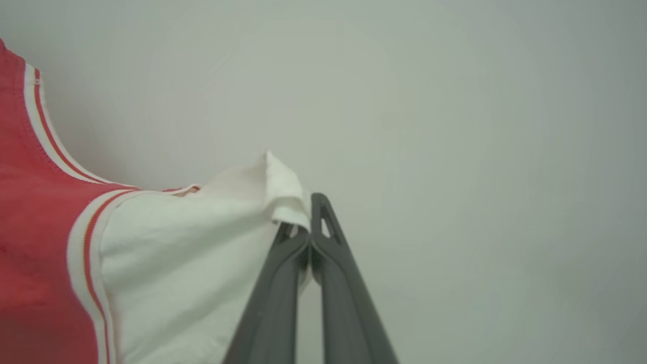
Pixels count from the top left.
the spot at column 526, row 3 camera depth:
0.26 metres
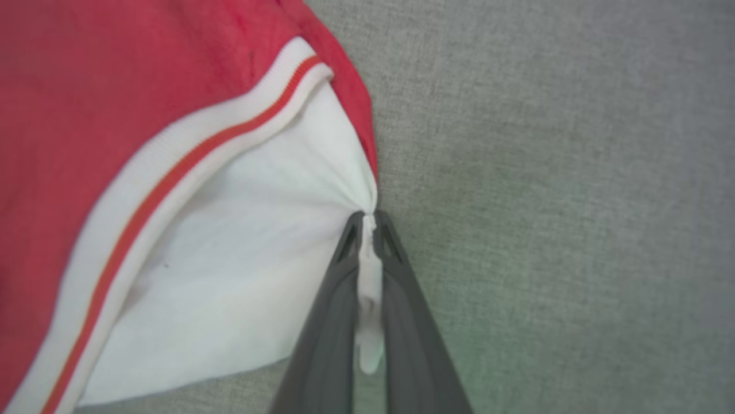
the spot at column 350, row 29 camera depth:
0.10 metres
